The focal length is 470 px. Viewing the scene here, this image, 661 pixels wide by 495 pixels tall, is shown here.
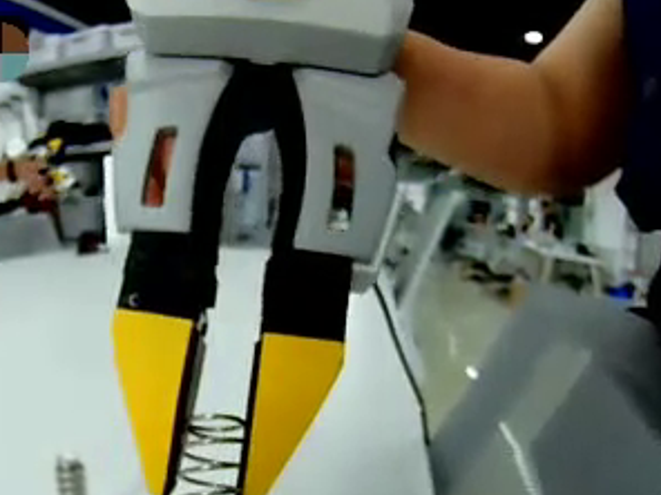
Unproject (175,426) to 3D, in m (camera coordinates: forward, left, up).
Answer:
(0.100, 0.035, -0.042)

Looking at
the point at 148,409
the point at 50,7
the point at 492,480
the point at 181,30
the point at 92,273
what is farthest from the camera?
the point at 50,7

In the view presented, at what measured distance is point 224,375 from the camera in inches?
18.34

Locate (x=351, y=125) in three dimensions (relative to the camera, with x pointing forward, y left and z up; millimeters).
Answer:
(134, -7, 35)

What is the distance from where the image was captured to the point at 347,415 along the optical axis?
0.404 m

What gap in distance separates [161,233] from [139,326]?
0.025m

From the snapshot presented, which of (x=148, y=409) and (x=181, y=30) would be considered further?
(x=181, y=30)

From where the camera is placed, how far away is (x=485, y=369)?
0.361 meters

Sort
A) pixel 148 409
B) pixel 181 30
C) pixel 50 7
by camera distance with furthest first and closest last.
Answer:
1. pixel 50 7
2. pixel 181 30
3. pixel 148 409

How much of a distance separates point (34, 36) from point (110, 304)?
2.895m

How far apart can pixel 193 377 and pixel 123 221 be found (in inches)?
1.75

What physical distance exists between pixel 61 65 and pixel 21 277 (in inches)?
78.60

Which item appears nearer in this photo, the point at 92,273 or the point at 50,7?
the point at 92,273

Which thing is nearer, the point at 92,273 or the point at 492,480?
the point at 492,480

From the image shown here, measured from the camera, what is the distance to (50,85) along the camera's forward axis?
8.872 ft

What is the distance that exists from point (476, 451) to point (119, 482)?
0.850 ft

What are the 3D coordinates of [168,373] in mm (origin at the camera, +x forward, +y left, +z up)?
(102, 37, -29)

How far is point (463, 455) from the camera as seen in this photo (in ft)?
1.093

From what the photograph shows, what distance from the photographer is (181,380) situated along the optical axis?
10.3 cm

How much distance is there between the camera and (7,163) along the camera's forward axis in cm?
119.4

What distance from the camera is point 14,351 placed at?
18.06 inches

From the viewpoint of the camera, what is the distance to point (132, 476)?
263 millimetres

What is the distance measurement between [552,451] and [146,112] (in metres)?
0.288
